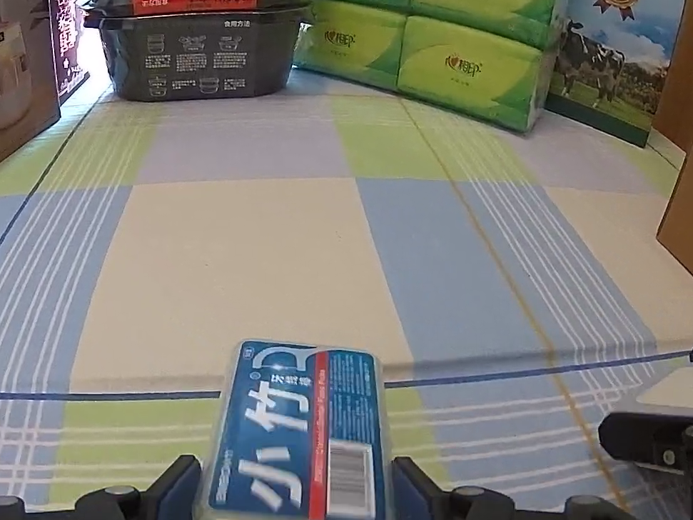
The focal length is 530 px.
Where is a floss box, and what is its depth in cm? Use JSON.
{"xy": [301, 433], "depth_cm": 14.4}
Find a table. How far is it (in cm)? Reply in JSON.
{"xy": [237, 255], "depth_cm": 27.2}
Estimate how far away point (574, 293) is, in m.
0.27
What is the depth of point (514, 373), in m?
0.22
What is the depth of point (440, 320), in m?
0.24
